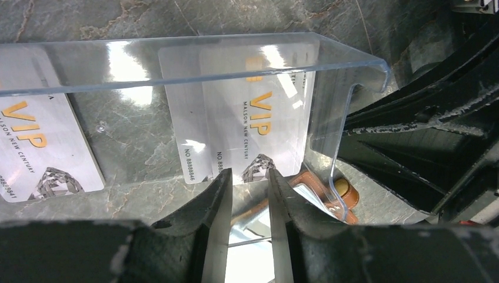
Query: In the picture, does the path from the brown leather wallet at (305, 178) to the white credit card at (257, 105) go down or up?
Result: up
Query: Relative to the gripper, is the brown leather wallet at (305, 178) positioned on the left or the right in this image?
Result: right
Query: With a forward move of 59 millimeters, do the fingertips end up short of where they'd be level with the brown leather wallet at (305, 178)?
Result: no
